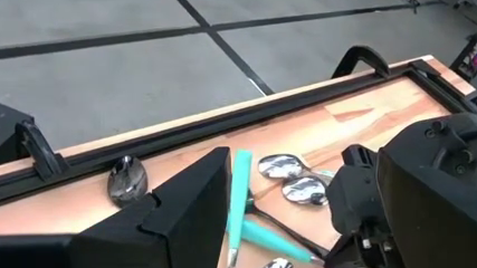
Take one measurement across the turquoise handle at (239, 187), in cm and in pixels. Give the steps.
Physical size ≈ 11.2 cm
Edge pixels: (233, 248), (244, 150)
Size in pixels = √((244 − 233)² + (248 − 150)²) = 99 px
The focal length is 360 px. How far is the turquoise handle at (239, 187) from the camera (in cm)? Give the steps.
Distance = focal length × physical size ÷ size in pixels = 360 × 11.2 ÷ 99 = 40.7 cm
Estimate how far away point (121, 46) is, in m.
1.848
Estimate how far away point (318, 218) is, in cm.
43.5
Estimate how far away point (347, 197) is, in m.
0.290
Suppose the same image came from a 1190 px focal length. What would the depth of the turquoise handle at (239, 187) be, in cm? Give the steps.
Distance = focal length × physical size ÷ size in pixels = 1190 × 11.2 ÷ 99 = 134.6 cm
